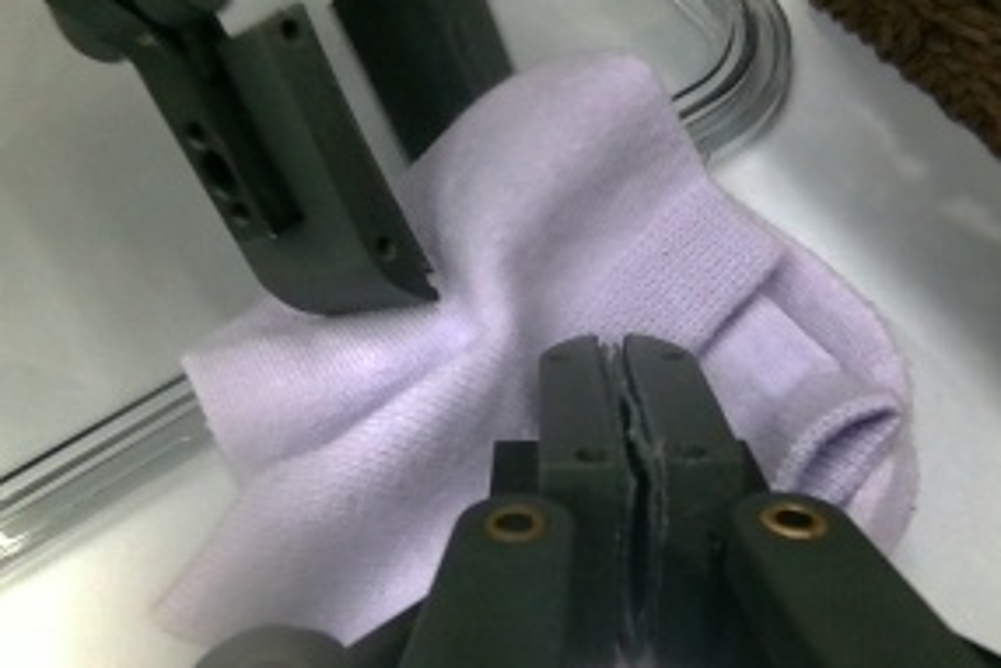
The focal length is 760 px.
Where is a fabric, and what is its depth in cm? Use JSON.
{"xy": [586, 236], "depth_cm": 10.0}
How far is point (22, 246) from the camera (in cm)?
14.8
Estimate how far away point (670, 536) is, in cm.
6.9
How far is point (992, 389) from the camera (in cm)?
12.0
